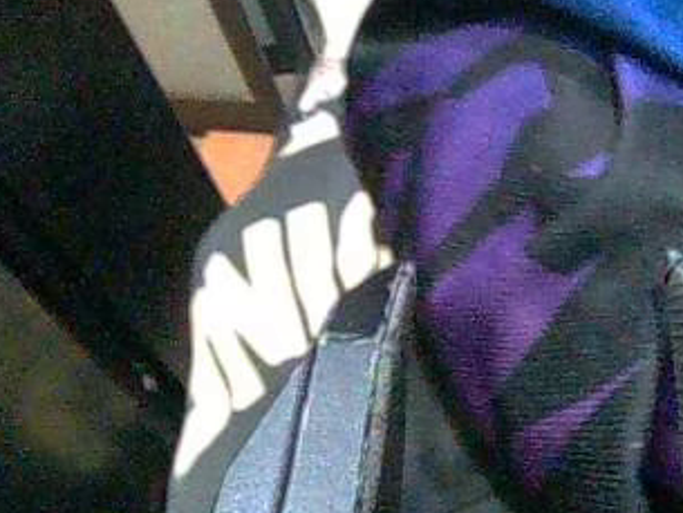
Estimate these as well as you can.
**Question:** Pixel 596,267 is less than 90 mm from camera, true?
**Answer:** no

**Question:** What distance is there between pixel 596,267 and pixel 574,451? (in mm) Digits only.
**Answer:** 26

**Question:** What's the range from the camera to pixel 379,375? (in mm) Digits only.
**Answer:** 85

